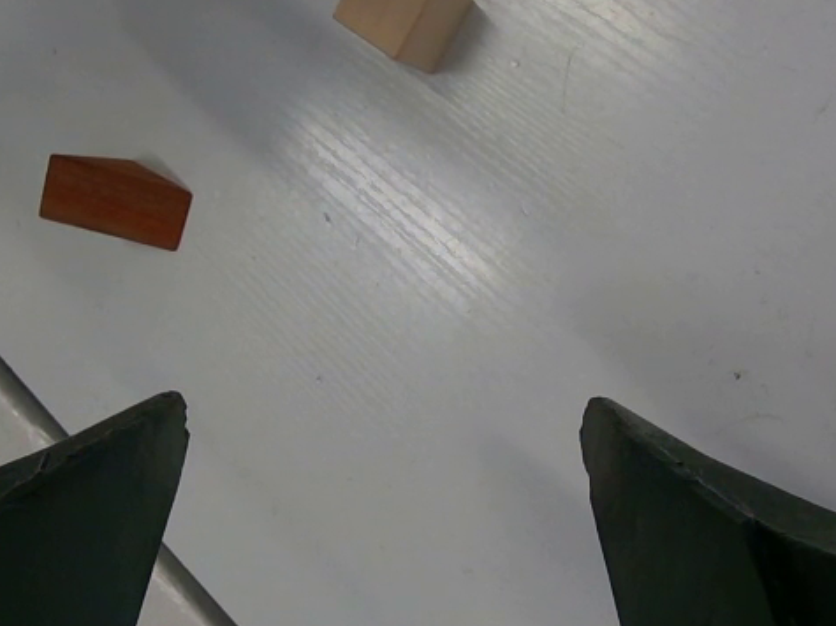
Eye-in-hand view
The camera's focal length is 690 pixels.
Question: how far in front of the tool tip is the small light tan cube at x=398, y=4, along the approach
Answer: It's 14.2cm.

